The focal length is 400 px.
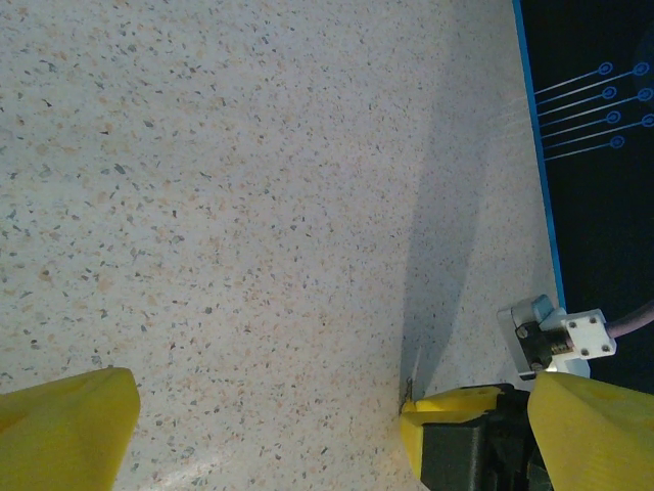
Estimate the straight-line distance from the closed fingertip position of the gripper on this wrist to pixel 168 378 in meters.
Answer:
0.11

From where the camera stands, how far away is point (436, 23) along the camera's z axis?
40.4cm

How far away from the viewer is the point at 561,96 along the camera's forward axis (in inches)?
24.43

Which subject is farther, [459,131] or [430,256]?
[459,131]

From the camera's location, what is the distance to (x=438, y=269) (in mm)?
345

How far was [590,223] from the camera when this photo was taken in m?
0.59

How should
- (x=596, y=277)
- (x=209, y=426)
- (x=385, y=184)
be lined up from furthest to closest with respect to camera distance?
(x=596, y=277) → (x=385, y=184) → (x=209, y=426)

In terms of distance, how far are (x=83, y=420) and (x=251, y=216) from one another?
5.87 inches

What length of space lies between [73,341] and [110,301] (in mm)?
20

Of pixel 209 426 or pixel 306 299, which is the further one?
pixel 306 299

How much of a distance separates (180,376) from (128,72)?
139 millimetres

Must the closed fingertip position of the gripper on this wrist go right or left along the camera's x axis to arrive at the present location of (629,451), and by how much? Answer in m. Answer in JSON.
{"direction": "right", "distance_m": 0.048}

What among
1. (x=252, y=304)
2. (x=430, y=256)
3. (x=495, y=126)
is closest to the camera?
(x=252, y=304)

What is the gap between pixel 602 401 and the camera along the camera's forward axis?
7.3cm

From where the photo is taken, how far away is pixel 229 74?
0.22 meters

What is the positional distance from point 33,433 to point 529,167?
2.005 ft

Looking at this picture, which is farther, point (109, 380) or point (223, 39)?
point (223, 39)

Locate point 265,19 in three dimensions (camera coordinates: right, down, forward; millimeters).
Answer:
(-38, -137, 240)

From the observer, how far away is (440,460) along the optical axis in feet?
0.76

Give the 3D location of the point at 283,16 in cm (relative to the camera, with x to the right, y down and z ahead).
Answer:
(-2.8, -14.5, 25.1)

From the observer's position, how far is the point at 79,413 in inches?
2.88

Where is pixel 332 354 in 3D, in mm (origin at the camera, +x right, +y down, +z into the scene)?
(3, 67, 244)

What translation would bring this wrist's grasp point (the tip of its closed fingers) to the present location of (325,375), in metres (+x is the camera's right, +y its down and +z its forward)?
(-0.002, 0.044, 0.145)

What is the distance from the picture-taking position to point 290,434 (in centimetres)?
21.5

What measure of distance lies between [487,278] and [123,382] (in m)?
0.39

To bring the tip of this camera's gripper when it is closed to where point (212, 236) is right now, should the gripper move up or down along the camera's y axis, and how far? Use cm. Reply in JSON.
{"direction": "up", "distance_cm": 3.8}

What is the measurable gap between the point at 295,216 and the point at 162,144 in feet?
0.27
